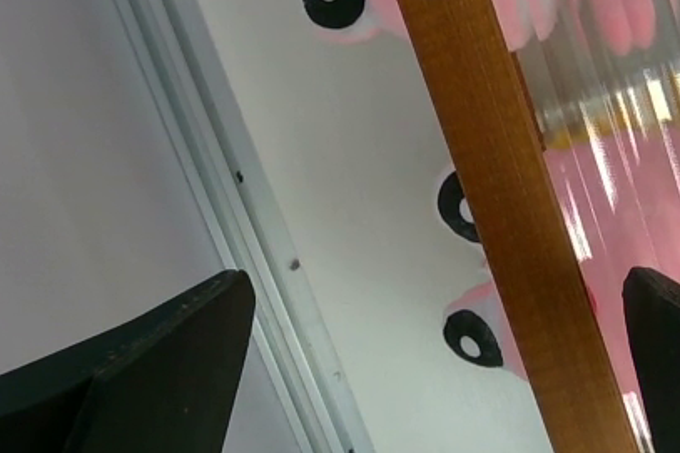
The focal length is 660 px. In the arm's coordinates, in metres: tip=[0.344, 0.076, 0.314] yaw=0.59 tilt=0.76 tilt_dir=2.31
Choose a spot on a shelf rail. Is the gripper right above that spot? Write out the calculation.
Shelf rail: pixel (505, 171)
Where the gripper would land: (503, 179)
Gap right in the image ≈ 0.016 m
Gap up in the image ≈ 0.027 m
Image right, in the arm's axes = (cos(yaw), sin(yaw)) = (cos(0.59), sin(0.59)) = (0.831, 0.556)
Image up, in the arm's axes = (-sin(yaw), cos(yaw)) = (-0.556, 0.831)
Move = gap right × image right + gap up × image up = 0.016 × (0.831, 0.556) + 0.027 × (-0.556, 0.831) = (-0.002, 0.031) m
Target = tip + move = (0.344, 0.076) + (-0.002, 0.031) = (0.342, 0.107) m
Distance to move = √((-0.002)² + 0.031²) = 0.031 m
Lined up (within 0.02 m)? 0.031 ≥ 0.02, so no
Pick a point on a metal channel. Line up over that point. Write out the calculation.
Metal channel: pixel (223, 203)
Where the gripper would land: (503, 179)
Gap right in the image ≈ -0.213 m
Gap up in the image ≈ -0.021 m
Image right, in the arm's axes = (cos(yaw), sin(yaw)) = (cos(0.59), sin(0.59)) = (0.831, 0.556)
Image up, in the arm's axes = (-sin(yaw), cos(yaw)) = (-0.556, 0.831)
Move = gap right × image right + gap up × image up = -0.213 × (0.831, 0.556) + (-0.021) × (-0.556, 0.831) = (-0.165, -0.136) m
Target = tip + move = (0.344, 0.076) + (-0.165, -0.136) = (0.179, -0.060) m
Distance to move = √((-0.165)² + (-0.136)²) = 0.214 m
Lined up to begin with (within 0.02 m)? 0.214 ≥ 0.02, so no
